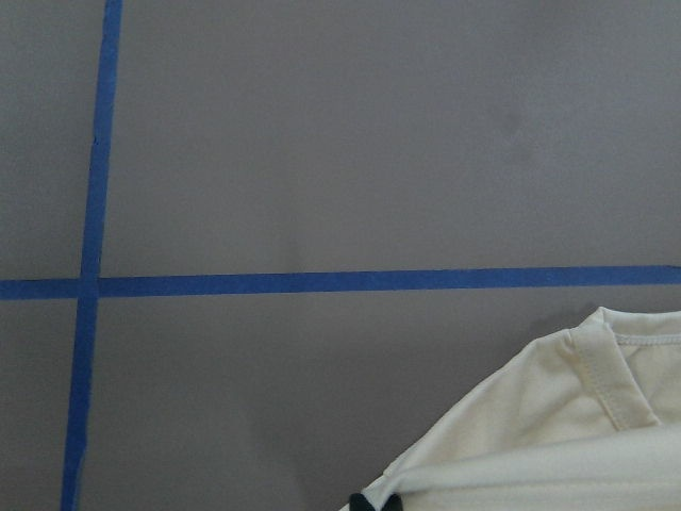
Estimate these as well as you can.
Prompt: Say which is more distant from the camera: pixel 410,493 or pixel 522,56.
[1] pixel 522,56
[2] pixel 410,493
Response: 1

Prompt: What's the camera depth reading for pixel 382,19?
[1] 40.7 centimetres
[2] 28.6 centimetres
Response: 2

Prompt: Please report the distance between the lens and pixel 346,30.
[1] 123.0 centimetres
[2] 28.4 centimetres
[3] 13.6 centimetres
[4] 59.1 centimetres
Response: 2

Prompt: What distance is pixel 4,490 from the camera at?
[1] 22.4 centimetres
[2] 15.6 centimetres
Response: 1

